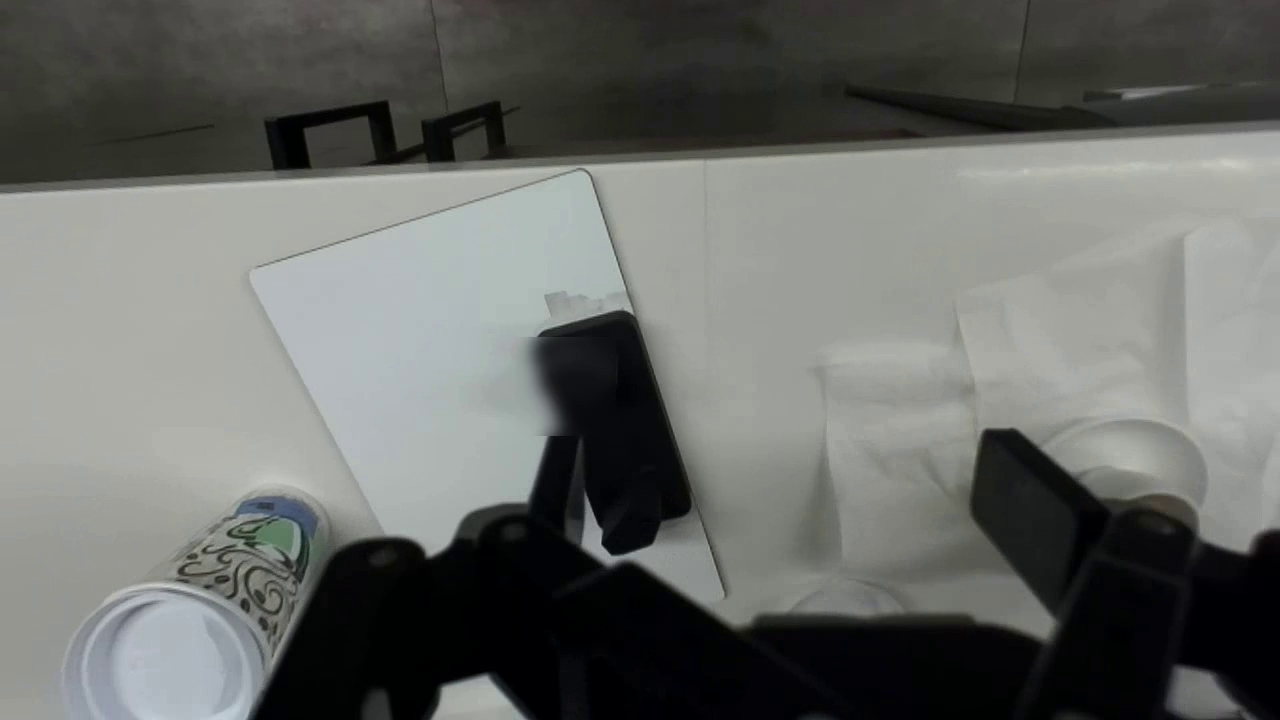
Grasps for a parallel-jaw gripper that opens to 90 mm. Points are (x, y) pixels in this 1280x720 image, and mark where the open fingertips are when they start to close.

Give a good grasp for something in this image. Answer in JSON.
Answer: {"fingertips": [[579, 431], [682, 401]]}

